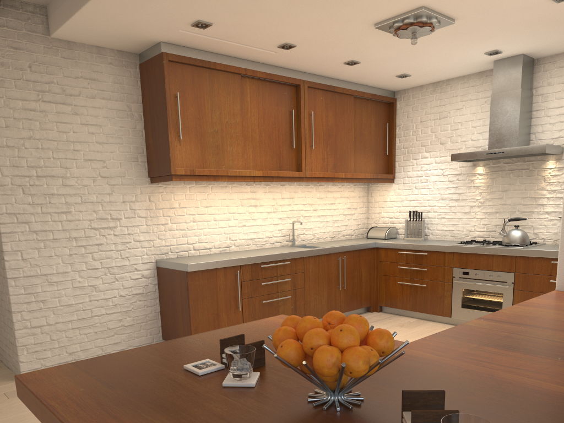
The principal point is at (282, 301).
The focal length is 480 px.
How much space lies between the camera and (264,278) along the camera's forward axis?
4.97m

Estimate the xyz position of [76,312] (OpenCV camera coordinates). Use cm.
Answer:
(-186, 10, 434)

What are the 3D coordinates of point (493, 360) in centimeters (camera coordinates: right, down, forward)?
(66, 19, 151)

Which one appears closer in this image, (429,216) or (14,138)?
(14,138)

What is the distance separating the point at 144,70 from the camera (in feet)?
14.4

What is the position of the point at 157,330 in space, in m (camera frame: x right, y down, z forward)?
(-1.27, 0.30, 4.90)

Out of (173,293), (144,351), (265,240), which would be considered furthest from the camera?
(265,240)

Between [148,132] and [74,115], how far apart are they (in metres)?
0.65

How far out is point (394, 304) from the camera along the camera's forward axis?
238 inches

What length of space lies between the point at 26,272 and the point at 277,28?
2886mm

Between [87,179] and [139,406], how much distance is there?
3570 mm

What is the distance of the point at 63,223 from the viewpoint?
417 cm

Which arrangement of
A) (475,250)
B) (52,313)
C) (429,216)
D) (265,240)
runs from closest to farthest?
(52,313)
(475,250)
(265,240)
(429,216)

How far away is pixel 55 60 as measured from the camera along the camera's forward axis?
3.97m

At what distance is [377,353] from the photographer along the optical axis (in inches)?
44.7

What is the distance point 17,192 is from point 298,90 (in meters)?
2.99

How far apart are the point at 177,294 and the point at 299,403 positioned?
3.50m

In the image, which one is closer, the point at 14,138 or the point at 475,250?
the point at 14,138

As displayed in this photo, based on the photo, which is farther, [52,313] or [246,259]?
[246,259]

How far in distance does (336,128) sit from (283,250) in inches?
63.2

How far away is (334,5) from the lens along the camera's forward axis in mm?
3466

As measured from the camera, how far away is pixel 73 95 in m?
4.09

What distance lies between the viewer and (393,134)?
20.7 ft
